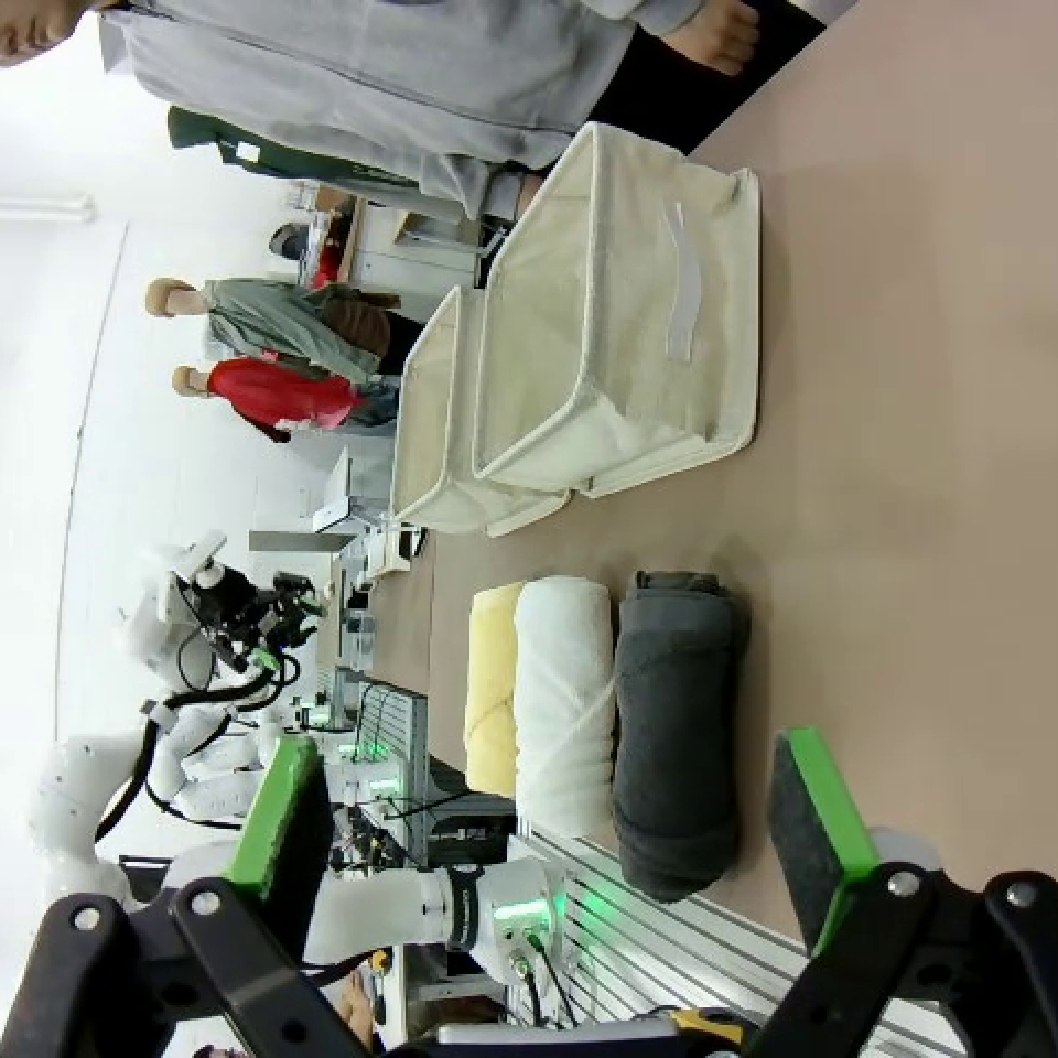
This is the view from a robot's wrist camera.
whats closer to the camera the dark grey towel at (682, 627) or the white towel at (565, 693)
The dark grey towel
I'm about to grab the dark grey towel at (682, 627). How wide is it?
Roughly 2.8 inches
